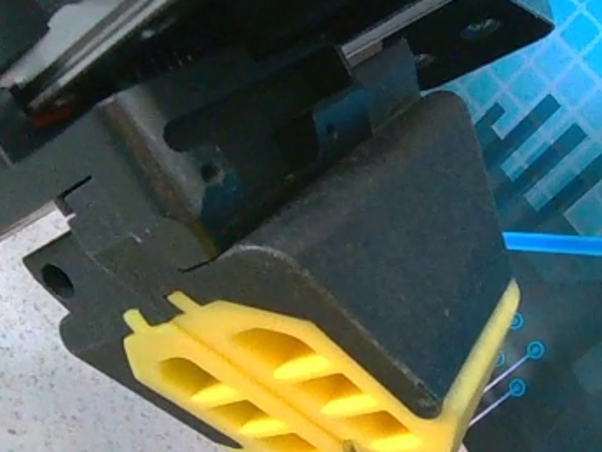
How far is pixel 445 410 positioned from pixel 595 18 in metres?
0.667

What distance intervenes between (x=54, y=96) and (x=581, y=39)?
0.677m

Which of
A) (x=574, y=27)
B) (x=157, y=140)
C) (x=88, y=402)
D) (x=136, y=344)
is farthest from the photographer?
(x=574, y=27)

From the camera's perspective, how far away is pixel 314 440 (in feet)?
0.358

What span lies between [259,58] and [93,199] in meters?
0.027

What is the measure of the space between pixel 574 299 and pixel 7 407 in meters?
0.489

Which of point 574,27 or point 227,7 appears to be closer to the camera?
point 227,7

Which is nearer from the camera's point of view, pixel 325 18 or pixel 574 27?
pixel 325 18

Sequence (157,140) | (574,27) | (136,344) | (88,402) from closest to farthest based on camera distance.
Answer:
(157,140)
(136,344)
(88,402)
(574,27)

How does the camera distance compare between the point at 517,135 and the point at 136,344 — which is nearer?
the point at 136,344

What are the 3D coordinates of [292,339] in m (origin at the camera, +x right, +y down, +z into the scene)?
(-0.001, 0.016, 0.096)

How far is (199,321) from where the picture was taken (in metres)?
0.090

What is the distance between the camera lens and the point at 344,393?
0.327 ft

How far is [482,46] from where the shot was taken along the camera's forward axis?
0.531 feet

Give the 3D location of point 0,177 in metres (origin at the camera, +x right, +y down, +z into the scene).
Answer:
(-0.036, -0.006, 0.089)

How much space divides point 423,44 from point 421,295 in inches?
3.13

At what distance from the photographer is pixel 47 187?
86 mm

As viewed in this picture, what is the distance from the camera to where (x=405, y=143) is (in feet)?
0.335

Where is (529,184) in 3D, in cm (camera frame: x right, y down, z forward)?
(23.4, -4.3, 68.4)

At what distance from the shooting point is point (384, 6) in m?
0.101

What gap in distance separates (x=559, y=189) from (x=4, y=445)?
0.526 meters

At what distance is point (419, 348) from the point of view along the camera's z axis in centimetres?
9.0

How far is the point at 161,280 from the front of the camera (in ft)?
0.284
